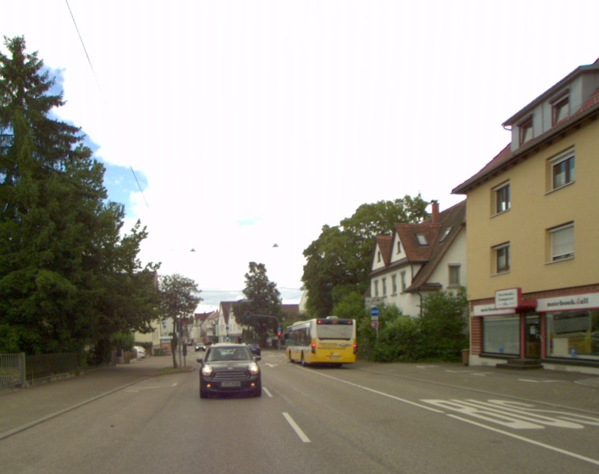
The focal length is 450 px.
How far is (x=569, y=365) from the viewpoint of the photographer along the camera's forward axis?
1845 cm

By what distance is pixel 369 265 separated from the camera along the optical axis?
45.9 metres

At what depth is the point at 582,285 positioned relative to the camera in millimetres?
18393

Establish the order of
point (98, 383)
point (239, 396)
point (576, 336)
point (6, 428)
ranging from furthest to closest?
point (576, 336)
point (98, 383)
point (239, 396)
point (6, 428)

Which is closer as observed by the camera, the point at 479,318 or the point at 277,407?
the point at 277,407

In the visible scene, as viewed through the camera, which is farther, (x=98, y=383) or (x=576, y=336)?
(x=576, y=336)

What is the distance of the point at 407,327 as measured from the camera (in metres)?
28.5

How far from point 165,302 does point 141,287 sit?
195 centimetres

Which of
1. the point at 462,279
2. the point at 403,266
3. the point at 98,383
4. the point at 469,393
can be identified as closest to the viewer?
the point at 469,393

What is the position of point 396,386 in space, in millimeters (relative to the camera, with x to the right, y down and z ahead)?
(3416, 5274, 16037)

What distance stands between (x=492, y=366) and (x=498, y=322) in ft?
7.32

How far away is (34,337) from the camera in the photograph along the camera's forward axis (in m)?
17.6

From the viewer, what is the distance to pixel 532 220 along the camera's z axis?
70.4 feet

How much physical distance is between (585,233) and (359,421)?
13759 mm

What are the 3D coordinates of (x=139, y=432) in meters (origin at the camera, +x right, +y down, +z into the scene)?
(-3.06, 3.67, 7.75)

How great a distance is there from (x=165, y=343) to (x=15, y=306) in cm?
4275

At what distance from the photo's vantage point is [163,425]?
8.51 metres

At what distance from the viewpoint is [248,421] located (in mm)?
8803

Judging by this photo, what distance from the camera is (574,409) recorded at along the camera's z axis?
10684 millimetres

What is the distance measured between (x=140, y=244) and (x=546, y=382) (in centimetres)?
1910

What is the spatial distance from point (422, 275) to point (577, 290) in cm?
1374

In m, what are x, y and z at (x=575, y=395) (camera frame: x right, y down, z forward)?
(7.12, 4.21, 12.50)

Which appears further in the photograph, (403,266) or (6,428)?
(403,266)
